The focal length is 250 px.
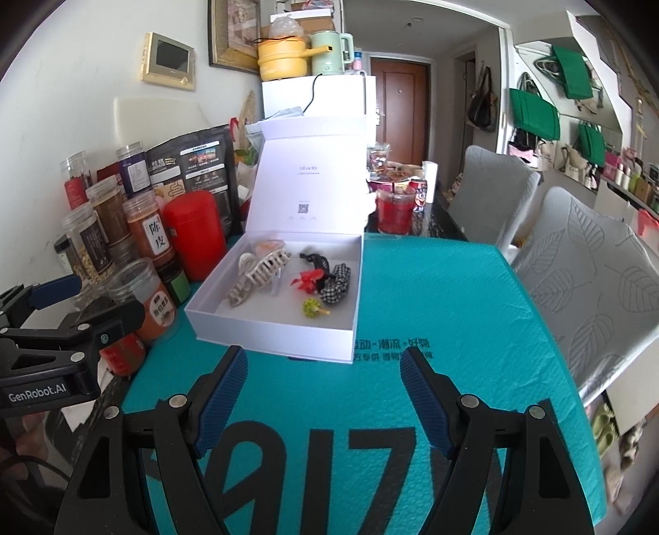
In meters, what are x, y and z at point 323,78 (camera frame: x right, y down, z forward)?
(-0.001, -0.871, 0.838)

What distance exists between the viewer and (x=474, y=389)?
0.247 metres

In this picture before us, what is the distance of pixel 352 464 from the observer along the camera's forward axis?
0.198m

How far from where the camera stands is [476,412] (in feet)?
0.213

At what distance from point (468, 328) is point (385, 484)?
0.245m

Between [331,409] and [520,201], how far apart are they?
77.3 centimetres

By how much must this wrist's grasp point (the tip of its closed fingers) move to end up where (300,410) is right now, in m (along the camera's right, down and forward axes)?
(-0.027, 0.104, 0.120)

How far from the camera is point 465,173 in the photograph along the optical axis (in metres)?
0.878

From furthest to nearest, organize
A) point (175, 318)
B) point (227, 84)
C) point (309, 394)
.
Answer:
1. point (227, 84)
2. point (175, 318)
3. point (309, 394)

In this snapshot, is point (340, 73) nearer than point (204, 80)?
No

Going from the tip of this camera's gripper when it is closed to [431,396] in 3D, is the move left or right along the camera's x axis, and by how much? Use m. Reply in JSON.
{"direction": "right", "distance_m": 0.037}

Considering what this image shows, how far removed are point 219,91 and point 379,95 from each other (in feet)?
10.943

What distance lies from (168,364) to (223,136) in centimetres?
45.3

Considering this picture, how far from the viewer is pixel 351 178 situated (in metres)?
0.447

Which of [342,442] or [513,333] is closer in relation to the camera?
[342,442]

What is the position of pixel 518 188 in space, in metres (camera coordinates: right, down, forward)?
(0.610, -0.289, 0.582)

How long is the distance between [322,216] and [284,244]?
87 millimetres

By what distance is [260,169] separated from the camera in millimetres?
483

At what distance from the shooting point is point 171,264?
1.181 feet

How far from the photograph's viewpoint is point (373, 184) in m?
0.575

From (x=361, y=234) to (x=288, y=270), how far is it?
0.468ft

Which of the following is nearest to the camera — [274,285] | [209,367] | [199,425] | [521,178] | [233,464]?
[199,425]

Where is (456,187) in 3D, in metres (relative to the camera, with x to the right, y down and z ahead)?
(1.330, -0.942, 2.168)

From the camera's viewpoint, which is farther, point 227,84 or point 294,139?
point 227,84

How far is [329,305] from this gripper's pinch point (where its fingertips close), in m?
0.246

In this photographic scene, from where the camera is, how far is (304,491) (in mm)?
176

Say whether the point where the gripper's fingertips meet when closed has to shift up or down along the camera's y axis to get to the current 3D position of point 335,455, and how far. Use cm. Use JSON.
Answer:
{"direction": "down", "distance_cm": 13.5}
